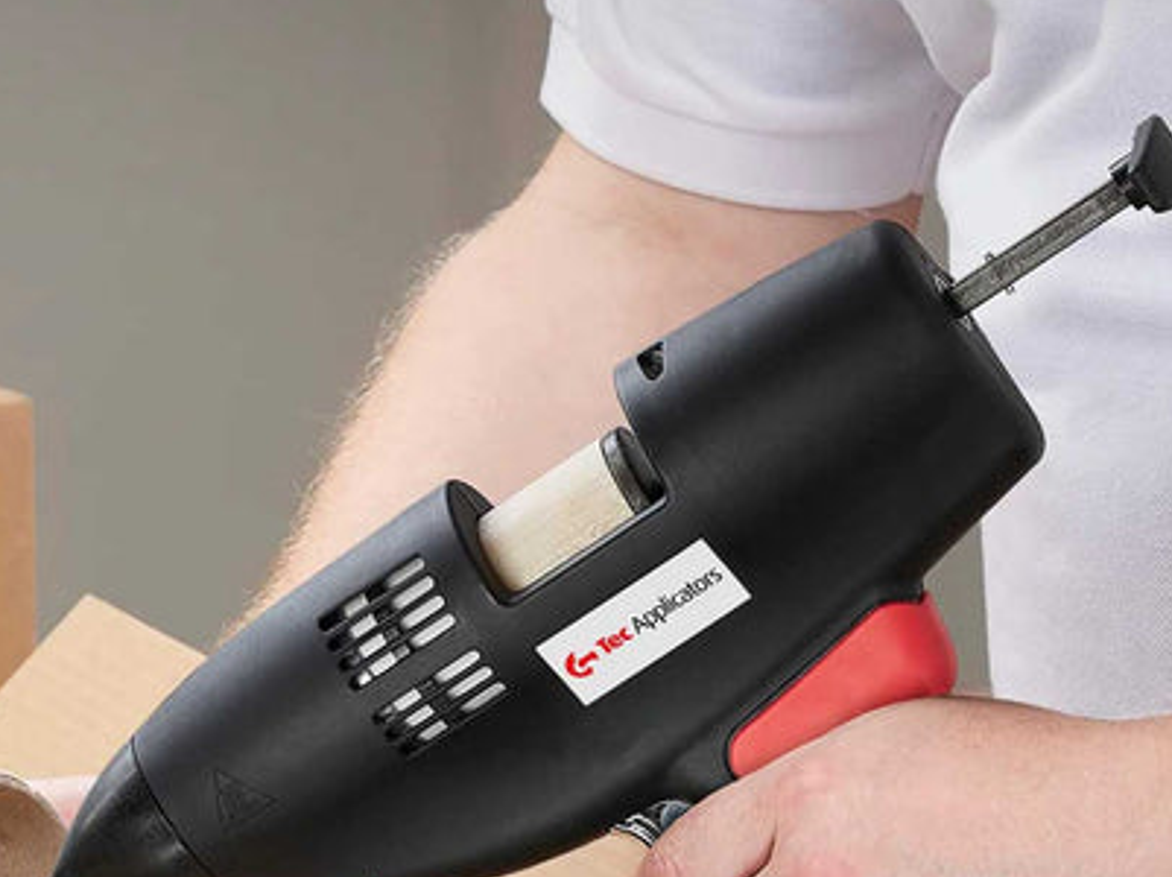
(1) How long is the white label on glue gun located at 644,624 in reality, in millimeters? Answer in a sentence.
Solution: Judging from the image, the white label on glue gun located at 644,624 is about 47 millimeters long.
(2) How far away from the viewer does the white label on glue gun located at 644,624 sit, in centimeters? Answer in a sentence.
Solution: In this image, the depth of the white label on glue gun located at 644,624 is roughly 125.9 centimeters.
